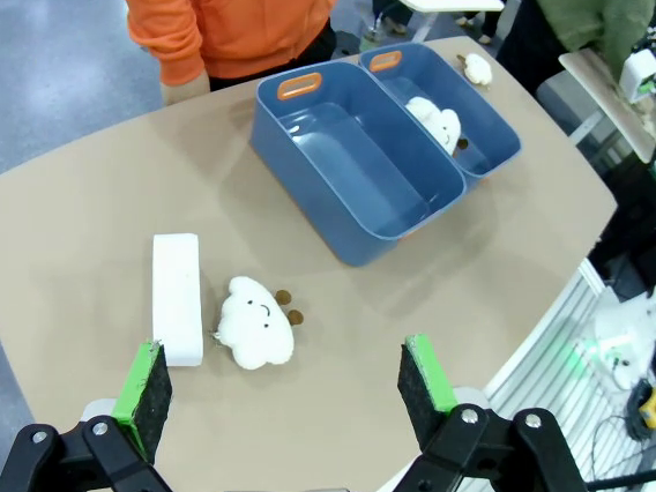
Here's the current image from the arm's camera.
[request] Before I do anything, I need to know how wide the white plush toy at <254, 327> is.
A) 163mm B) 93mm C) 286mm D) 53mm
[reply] B
